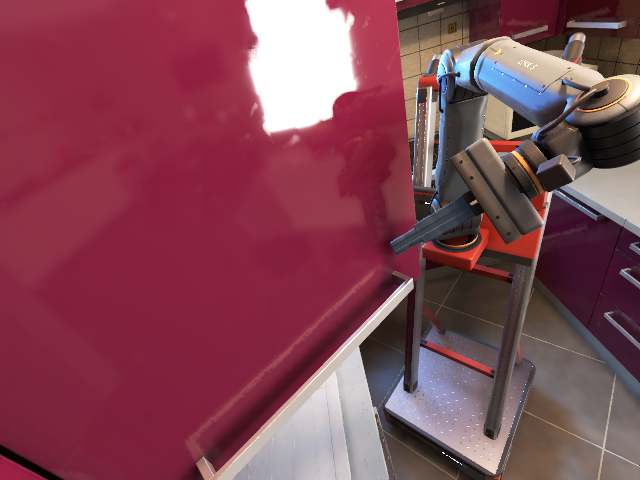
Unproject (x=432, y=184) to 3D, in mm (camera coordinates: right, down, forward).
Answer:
(666, -329, 1930)

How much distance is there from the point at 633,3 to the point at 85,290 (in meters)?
2.08

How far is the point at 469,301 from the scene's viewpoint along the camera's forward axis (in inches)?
86.72

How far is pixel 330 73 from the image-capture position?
0.33 meters

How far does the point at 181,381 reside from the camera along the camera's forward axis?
0.32 m

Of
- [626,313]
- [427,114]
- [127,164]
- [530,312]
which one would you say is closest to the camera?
[127,164]

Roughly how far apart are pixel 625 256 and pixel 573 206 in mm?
321

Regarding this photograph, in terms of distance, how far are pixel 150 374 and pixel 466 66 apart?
0.69 metres

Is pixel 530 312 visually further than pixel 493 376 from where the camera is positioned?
Yes

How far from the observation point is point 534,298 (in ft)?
6.88

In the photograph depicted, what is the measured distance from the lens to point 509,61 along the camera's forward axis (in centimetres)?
49.4

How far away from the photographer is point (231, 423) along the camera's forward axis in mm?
383

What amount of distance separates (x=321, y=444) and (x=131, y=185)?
2.815ft

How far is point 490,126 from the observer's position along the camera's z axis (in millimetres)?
2086

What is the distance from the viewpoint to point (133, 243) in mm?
255

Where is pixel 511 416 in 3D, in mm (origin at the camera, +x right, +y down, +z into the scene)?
(842, 776, 1433)

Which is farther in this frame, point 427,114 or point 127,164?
point 427,114

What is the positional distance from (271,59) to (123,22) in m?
0.11

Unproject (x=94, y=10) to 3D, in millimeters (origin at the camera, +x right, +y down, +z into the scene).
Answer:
(-139, -141, 201)

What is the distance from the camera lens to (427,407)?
60.93 inches

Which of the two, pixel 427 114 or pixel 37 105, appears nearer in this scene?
pixel 37 105

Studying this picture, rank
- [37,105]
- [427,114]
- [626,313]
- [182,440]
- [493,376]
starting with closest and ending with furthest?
[37,105] < [182,440] < [427,114] < [493,376] < [626,313]

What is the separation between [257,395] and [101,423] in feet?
0.55
